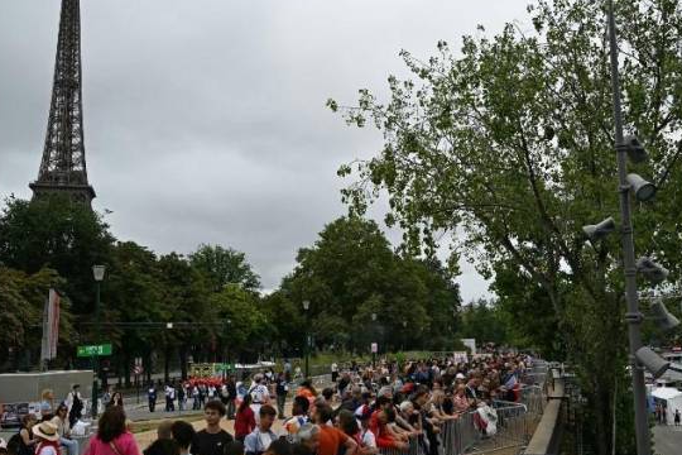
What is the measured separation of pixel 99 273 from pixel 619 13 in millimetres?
18058

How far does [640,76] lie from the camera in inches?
527

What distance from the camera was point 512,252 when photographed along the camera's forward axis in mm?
16139

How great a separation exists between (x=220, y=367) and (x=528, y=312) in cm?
2855

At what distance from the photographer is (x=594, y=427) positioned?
59.5 feet

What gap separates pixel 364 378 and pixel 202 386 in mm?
14613

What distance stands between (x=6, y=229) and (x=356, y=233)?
3379 centimetres

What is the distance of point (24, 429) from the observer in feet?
31.5

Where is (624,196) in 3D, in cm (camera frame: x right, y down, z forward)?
(386, -42, 855)

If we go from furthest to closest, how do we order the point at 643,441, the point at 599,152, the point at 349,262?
the point at 349,262, the point at 599,152, the point at 643,441

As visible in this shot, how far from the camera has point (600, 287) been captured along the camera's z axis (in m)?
12.9

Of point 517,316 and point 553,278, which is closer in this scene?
point 553,278

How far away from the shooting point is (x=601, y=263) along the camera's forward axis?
1376cm

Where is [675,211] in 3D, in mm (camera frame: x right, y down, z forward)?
(6256, -294, 11700)

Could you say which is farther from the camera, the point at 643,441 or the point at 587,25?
the point at 587,25

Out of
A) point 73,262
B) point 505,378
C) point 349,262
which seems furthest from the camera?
point 349,262

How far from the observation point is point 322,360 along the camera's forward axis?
62.2 metres

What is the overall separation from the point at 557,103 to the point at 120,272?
159ft

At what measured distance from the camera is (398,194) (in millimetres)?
15953

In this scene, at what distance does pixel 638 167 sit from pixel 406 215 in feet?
18.2

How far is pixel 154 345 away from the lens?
60.0 m

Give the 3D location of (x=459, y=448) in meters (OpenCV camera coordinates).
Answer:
(2.39, 4.46, 12.69)

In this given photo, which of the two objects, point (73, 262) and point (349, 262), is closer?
point (73, 262)
